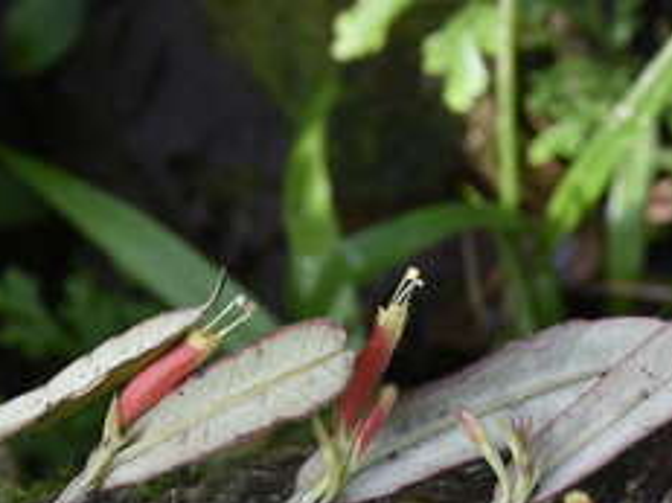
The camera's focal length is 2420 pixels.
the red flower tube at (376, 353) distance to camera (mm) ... 498
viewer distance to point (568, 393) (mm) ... 510
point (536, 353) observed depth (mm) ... 515
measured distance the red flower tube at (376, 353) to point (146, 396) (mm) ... 49
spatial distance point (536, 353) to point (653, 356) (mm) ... 31
